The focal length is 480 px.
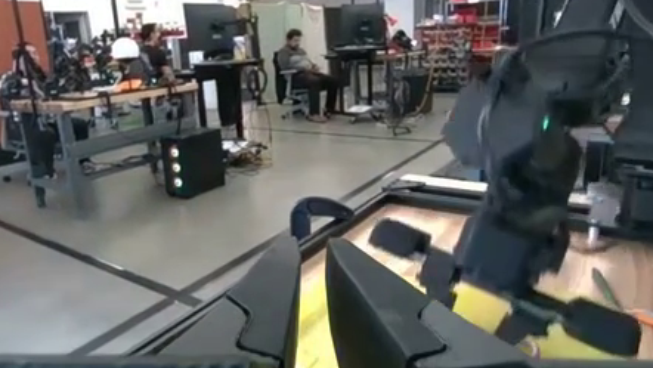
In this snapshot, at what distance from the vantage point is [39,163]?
3.55m

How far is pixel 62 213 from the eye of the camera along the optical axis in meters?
3.51

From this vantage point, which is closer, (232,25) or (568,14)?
(568,14)

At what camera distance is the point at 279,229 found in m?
3.13

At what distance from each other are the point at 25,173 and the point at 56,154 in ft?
4.44

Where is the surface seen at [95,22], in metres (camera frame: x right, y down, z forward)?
(-2.332, -1.627, 4.569)

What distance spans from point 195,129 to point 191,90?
346mm

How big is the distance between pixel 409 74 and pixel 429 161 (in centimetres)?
158.5

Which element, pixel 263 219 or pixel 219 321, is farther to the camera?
pixel 263 219

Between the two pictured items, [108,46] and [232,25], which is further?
[232,25]

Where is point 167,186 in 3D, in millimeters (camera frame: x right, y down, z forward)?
(-1340, 24, 3908)

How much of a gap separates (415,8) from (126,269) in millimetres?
4626

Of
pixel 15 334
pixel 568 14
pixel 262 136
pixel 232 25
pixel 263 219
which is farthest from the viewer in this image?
pixel 262 136

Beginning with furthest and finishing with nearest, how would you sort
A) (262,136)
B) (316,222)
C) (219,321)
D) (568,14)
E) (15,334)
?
(262,136), (15,334), (316,222), (568,14), (219,321)

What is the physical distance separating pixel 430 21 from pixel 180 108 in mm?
3210

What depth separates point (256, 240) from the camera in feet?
9.67

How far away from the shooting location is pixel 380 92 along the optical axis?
6179 mm

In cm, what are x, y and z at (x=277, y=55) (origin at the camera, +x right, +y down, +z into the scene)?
(-58.8, -149.5, 552.2)

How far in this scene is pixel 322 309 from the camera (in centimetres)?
53.7

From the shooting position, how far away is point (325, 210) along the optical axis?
753mm

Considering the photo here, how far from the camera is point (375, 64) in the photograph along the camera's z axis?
585.0 centimetres

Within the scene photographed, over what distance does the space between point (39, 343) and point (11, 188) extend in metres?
2.91

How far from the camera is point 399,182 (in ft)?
3.04
